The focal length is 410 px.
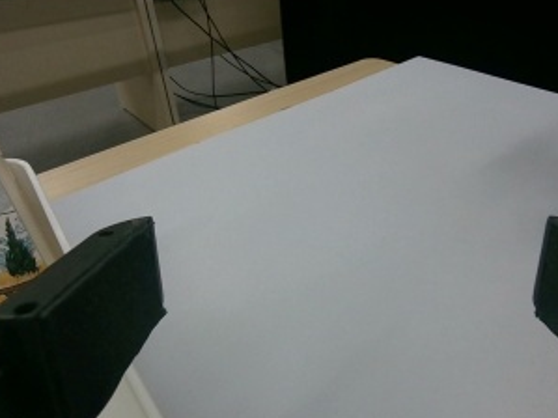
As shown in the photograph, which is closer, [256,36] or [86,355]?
[86,355]

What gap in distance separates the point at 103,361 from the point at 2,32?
1.592 meters

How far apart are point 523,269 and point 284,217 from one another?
18.1cm

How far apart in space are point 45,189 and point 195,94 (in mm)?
1844

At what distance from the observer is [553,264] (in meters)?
0.084

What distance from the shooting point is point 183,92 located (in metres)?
2.173

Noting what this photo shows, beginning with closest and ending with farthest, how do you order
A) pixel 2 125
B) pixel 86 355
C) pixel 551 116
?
pixel 86 355 < pixel 551 116 < pixel 2 125

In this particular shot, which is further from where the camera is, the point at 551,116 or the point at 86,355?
the point at 551,116

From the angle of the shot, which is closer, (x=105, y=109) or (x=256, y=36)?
(x=256, y=36)

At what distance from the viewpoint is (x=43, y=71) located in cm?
143.2

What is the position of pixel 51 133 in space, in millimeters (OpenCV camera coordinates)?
(-1077, -361, 2013)

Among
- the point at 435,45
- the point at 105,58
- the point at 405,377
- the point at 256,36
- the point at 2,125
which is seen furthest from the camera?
the point at 2,125

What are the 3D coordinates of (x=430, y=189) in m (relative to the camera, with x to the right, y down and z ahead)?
(0.135, -0.018, 0.350)

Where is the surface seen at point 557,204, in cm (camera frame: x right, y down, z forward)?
(23.5, -0.4, 32.2)

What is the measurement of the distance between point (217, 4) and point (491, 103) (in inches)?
57.78

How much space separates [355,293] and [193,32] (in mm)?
1632

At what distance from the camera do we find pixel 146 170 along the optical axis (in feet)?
1.311

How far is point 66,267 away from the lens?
0.241 ft

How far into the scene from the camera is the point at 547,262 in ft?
0.281

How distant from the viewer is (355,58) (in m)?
1.443

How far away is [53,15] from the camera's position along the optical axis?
1366 millimetres

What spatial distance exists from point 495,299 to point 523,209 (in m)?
0.109

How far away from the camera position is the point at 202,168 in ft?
1.301
